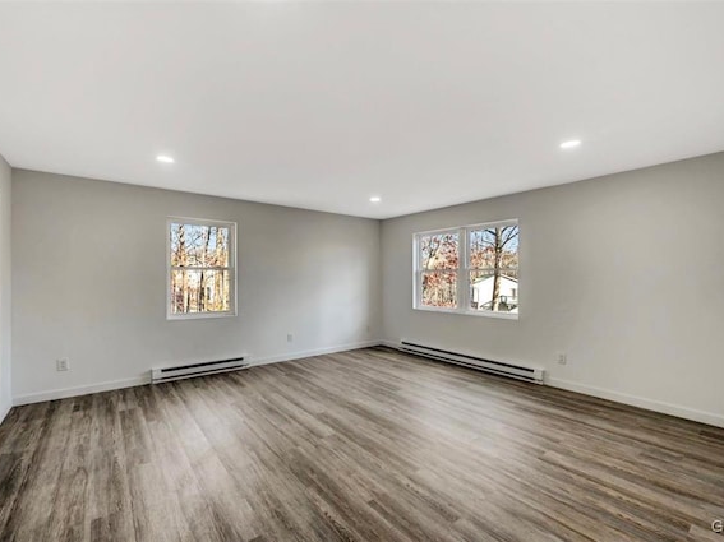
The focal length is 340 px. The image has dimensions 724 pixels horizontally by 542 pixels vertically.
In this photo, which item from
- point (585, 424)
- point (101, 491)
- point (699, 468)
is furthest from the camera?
point (585, 424)

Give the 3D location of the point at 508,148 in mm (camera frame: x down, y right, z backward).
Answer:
(-1068, 1271, -3013)

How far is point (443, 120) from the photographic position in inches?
96.8

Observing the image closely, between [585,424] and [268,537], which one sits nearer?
[268,537]

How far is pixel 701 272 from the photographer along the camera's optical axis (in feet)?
10.8

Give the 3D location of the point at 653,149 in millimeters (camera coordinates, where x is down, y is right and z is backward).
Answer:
(-1072, 2564, -3110)

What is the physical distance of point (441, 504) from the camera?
202 cm

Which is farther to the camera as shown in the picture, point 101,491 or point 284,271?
point 284,271

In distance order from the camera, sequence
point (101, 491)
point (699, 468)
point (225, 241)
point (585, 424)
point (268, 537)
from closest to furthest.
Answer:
point (268, 537)
point (101, 491)
point (699, 468)
point (585, 424)
point (225, 241)

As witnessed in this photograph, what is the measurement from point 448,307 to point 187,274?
3.97 meters

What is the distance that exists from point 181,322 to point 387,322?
362 centimetres

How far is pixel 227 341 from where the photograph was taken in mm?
4741

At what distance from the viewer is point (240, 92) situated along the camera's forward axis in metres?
2.04

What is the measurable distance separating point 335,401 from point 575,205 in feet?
11.7

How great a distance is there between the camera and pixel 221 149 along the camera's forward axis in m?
2.95

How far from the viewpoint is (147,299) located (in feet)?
13.5

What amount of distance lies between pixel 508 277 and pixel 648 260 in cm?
151

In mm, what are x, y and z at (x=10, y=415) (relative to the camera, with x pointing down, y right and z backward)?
(1386, -3377, -3121)

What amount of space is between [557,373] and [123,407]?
4.88 metres

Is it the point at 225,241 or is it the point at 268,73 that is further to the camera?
the point at 225,241

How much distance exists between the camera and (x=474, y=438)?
288 centimetres

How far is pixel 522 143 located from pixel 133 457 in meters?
3.95

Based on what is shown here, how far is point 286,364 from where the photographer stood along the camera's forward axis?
5124 millimetres
